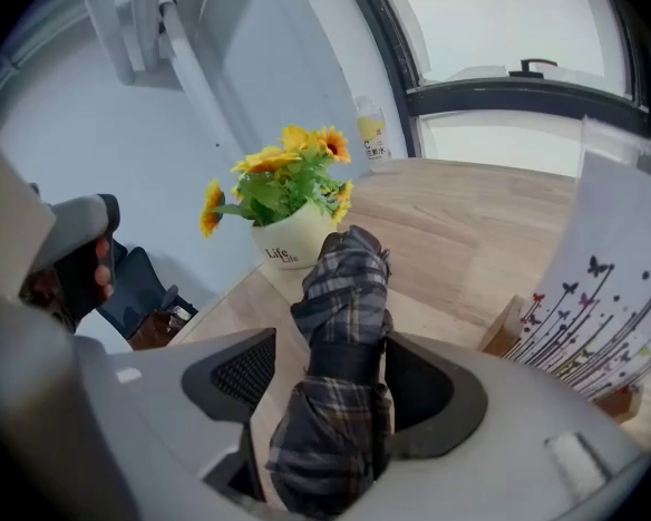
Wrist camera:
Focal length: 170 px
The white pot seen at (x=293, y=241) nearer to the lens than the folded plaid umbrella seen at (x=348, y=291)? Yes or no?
No
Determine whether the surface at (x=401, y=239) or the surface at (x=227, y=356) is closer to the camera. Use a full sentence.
Measured from the camera, the closer of the surface at (x=401, y=239) and the surface at (x=227, y=356) is the surface at (x=227, y=356).
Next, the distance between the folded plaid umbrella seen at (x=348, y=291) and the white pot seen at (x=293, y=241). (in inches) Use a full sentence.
The actual distance between the folded plaid umbrella seen at (x=348, y=291) and the white pot seen at (x=293, y=241) is close to 5.2 inches.
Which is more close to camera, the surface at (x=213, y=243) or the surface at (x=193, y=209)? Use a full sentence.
Between the surface at (x=213, y=243) and the surface at (x=193, y=209), the lens is nearest to the surface at (x=193, y=209).
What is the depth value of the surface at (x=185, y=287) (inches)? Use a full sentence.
The surface at (x=185, y=287) appears at a camera distance of 42.5 inches.
